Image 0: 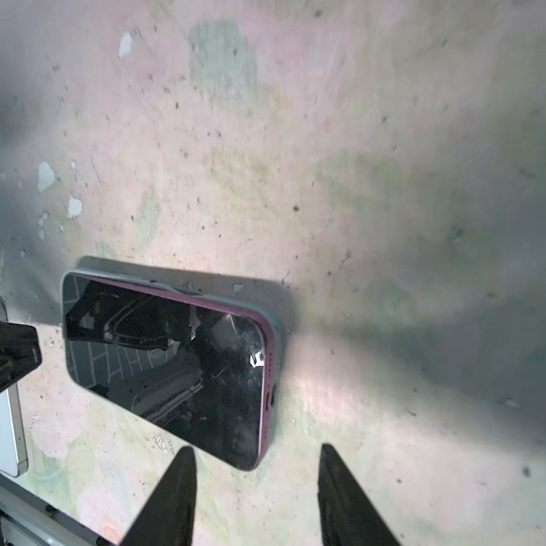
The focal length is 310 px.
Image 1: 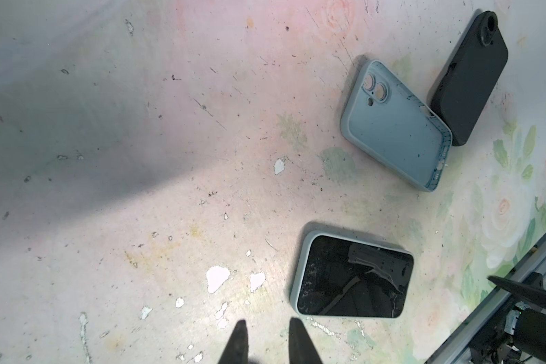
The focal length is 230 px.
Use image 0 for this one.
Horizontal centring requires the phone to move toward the right.
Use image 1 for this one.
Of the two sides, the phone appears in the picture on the right.
